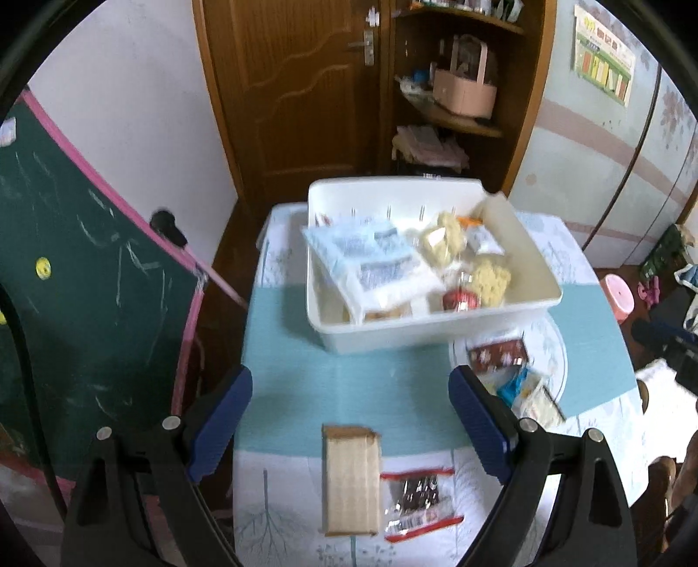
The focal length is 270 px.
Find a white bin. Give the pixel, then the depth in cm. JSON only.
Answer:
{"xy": [418, 338], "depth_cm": 29.6}

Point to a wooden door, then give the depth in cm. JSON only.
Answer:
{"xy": [301, 87], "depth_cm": 102.0}

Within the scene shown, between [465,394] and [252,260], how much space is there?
52.90 inches

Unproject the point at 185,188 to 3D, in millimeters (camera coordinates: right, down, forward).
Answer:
(-679, -453, 915)

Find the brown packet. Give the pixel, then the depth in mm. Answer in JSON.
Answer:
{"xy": [500, 353], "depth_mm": 298}

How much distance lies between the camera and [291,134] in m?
1.239

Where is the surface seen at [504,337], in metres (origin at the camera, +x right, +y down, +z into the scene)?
(0.208, 0.055, 0.310)

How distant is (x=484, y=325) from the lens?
0.286 metres

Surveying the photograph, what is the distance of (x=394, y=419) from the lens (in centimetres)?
27.6

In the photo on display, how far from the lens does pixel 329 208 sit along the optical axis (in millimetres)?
415

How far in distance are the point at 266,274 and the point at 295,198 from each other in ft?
4.419

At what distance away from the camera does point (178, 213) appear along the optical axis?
883mm

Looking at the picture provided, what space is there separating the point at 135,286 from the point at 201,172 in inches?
35.95

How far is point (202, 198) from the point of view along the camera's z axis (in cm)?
107.6

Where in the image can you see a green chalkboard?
[78,279]

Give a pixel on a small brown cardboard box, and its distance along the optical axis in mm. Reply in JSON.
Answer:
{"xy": [350, 479], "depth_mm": 234}

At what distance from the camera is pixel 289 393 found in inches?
11.64

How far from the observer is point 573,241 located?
0.442 m

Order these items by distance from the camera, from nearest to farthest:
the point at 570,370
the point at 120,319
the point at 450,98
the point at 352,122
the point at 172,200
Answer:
the point at 570,370
the point at 120,319
the point at 450,98
the point at 172,200
the point at 352,122

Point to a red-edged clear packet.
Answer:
(416, 501)

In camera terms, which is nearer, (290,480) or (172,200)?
(290,480)

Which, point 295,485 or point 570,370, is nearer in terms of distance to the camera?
point 295,485

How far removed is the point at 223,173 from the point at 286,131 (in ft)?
1.367
